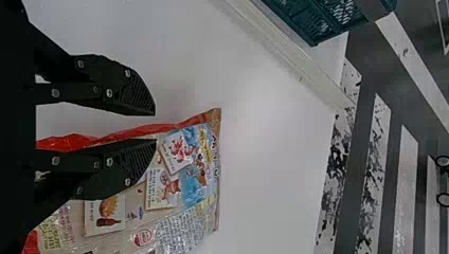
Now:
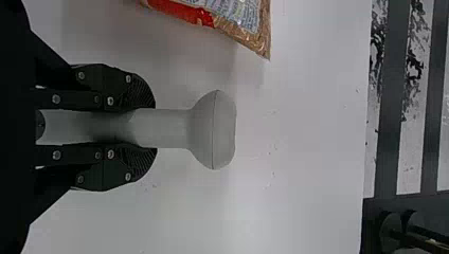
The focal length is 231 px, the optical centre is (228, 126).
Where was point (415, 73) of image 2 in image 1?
[370, 210]
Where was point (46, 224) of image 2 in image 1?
out of view
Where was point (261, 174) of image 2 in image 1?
out of view
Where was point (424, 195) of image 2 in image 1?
out of view
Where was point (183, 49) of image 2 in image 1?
out of view
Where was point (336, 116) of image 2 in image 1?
out of view
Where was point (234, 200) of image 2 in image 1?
out of view
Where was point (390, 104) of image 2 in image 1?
[345, 238]
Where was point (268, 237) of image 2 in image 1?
out of view
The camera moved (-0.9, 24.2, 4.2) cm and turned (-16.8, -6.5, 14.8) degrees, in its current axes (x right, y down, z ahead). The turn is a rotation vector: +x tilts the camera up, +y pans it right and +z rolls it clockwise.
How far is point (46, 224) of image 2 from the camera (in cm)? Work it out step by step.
In image 1: out of view, so can't triangulate
Depth ~ 20.6 cm
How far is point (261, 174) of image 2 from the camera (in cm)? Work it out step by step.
In image 1: out of view, so can't triangulate
Depth ~ 31.5 cm
